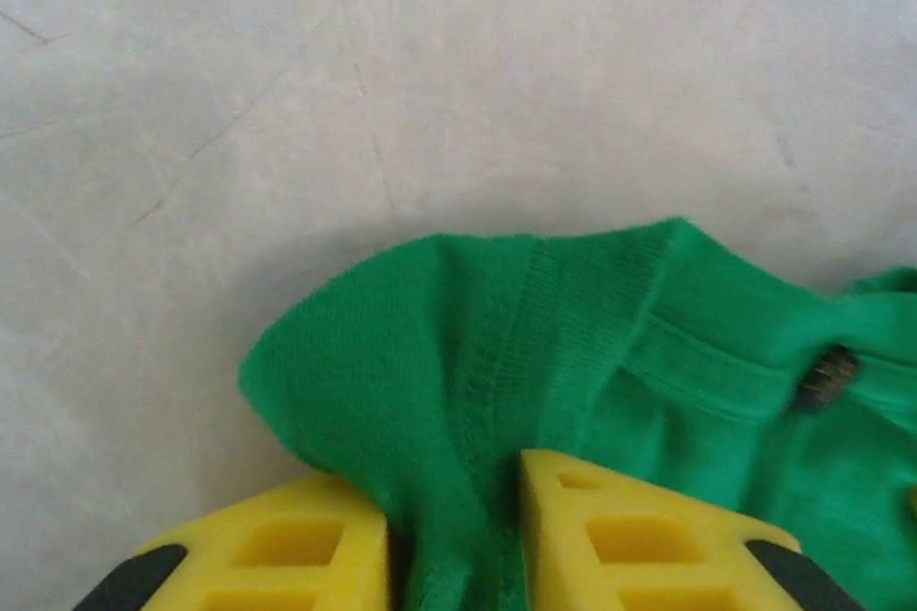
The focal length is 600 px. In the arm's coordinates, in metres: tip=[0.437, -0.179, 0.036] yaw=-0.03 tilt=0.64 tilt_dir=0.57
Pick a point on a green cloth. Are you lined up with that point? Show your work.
Green cloth: at (640, 352)
Where the gripper would land if it went straight down: (464, 481)
Offset right in the image: about 0.030 m
Offset up in the image: about 0.018 m
Image right, in the arm's axes = (cos(yaw), sin(yaw)) = (cos(-0.03), sin(-0.03)) = (1.000, -0.030)
Image up, in the arm's axes = (-sin(yaw), cos(yaw)) = (0.030, 1.000)
Move = offset right * image right + offset up * image up = 0.030 * (1.000, -0.030) + 0.018 * (0.030, 1.000) = (0.031, 0.017) m
Target = tip + move = (0.437, -0.179) + (0.031, 0.017) = (0.468, -0.162) m
Distance to move = sqrt(0.031^2 + 0.017^2) = 0.035 m
Lined up (within 0.02 m)? 0.035 >= 0.02, so no
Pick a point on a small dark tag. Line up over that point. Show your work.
Small dark tag: at (836, 370)
Where the gripper would land if it went straight down: (464, 481)
Offset right in the image: about 0.078 m
Offset up in the image: about 0.008 m
Image right, in the arm's axes = (cos(yaw), sin(yaw)) = (cos(-0.03), sin(-0.03)) = (1.000, -0.030)
Image up, in the arm's axes = (-sin(yaw), cos(yaw)) = (0.030, 1.000)
Move = offset right * image right + offset up * image up = 0.078 * (1.000, -0.030) + 0.008 * (0.030, 1.000) = (0.078, 0.006) m
Target = tip + move = (0.437, -0.179) + (0.078, 0.006) = (0.515, -0.173) m
Distance to move = sqrt(0.078^2 + 0.006^2) = 0.078 m
Lined up to begin with (within 0.02 m)? 0.078 >= 0.02, so no
